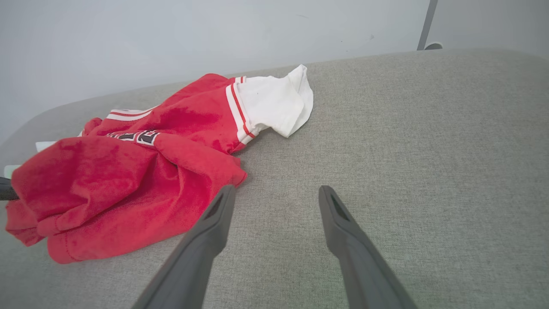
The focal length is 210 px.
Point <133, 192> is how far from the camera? About 21.1 cm.
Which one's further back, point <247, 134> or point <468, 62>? Point <468, 62>.
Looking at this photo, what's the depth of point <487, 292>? About 13.1 cm.
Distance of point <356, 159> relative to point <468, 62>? About 23.4 cm.
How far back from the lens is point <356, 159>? About 20.5 cm.
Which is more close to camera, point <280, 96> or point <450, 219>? Point <450, 219>.
